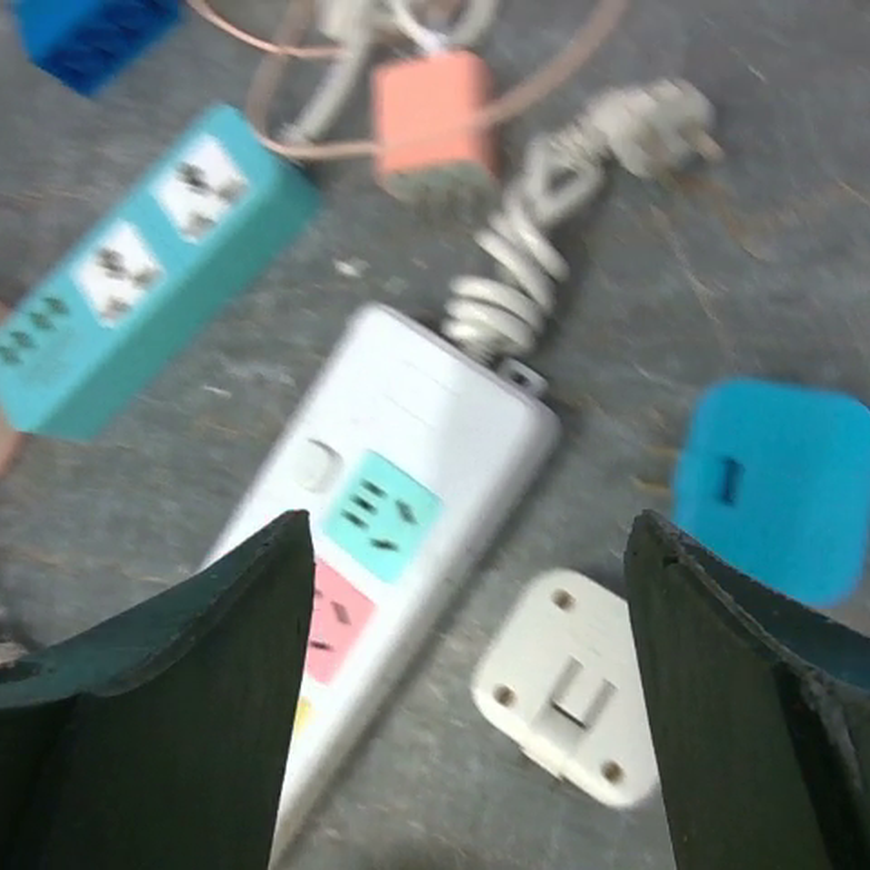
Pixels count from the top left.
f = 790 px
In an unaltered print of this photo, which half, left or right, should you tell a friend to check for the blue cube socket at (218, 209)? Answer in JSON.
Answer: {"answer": "left"}
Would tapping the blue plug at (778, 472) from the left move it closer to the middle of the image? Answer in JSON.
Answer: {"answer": "no"}
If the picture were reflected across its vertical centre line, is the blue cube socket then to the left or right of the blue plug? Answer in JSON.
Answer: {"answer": "right"}
